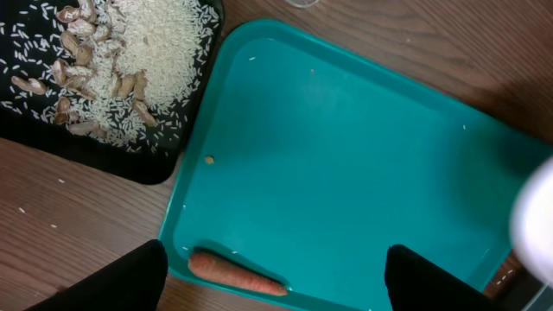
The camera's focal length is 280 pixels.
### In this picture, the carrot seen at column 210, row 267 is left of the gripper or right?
left

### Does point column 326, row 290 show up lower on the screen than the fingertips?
yes

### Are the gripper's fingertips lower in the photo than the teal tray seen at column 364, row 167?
yes

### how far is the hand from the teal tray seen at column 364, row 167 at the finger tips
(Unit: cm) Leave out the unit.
24.5

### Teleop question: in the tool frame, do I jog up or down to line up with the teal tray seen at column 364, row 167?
down

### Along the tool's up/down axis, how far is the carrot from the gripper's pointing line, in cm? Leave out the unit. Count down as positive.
17.7

